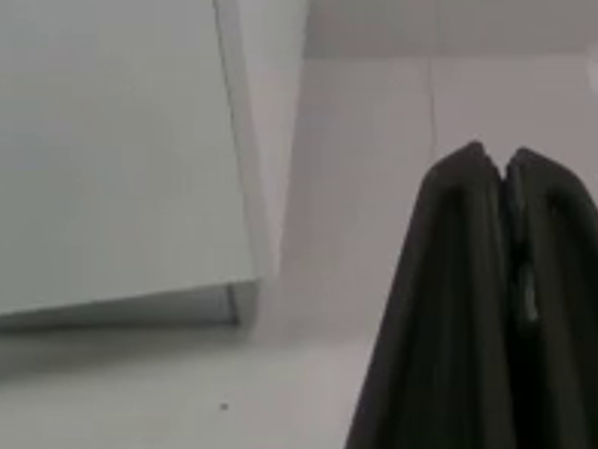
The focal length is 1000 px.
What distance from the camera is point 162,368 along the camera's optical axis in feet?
3.192

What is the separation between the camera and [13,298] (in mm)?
951

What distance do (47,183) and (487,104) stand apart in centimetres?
59.1

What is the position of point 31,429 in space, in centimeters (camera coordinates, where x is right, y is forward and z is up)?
(-23.5, 94.0, -18.5)

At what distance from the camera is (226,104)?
0.790 meters

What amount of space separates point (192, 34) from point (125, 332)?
0.367 meters

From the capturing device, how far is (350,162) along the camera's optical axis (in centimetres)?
116.2

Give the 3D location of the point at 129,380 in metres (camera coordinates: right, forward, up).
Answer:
(-0.154, 0.966, -0.147)

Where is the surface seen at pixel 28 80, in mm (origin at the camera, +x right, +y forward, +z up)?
(-201, 789, 109)

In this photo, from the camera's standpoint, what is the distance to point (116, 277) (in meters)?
0.926

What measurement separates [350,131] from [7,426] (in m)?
0.508

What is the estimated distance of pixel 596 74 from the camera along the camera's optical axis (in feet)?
4.112

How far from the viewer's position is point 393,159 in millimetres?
1159

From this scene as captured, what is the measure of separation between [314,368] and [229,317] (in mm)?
110

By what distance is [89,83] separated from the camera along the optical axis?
2.583 feet

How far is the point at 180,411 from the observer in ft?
3.061
